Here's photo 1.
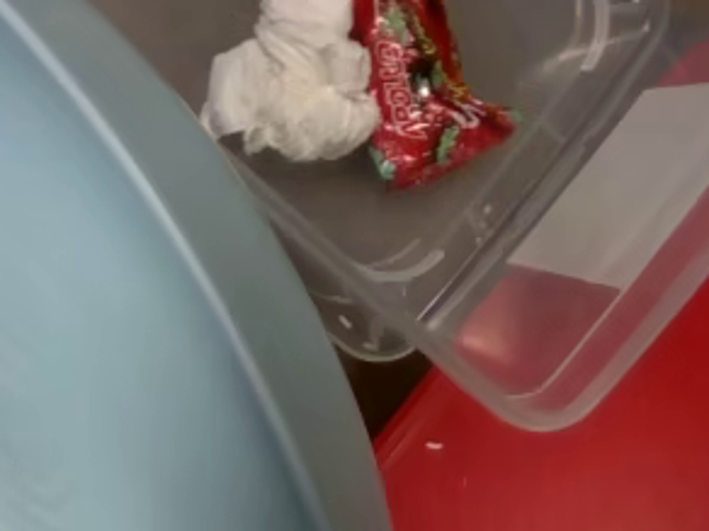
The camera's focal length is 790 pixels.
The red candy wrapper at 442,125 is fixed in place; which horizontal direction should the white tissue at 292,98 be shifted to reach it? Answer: Right
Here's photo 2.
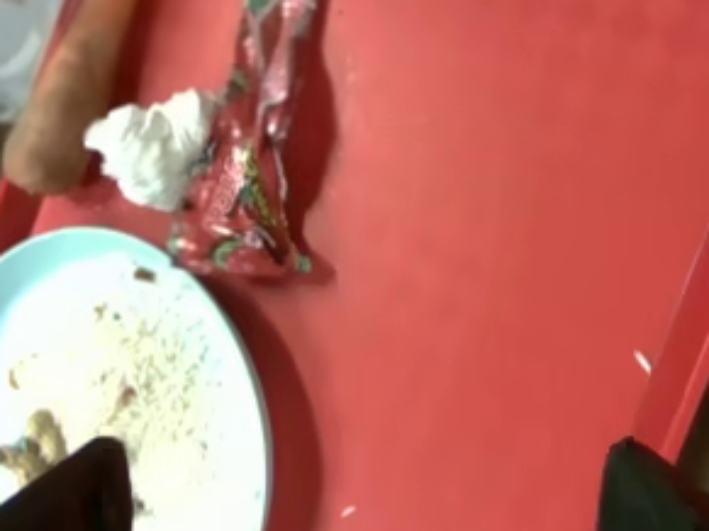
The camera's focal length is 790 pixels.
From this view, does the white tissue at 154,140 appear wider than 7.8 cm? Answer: No
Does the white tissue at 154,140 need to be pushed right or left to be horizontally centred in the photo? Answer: Right
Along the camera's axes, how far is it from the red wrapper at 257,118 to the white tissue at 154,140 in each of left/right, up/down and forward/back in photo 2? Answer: 3.9 cm to the left, 0.8 cm down, 0.1 cm forward
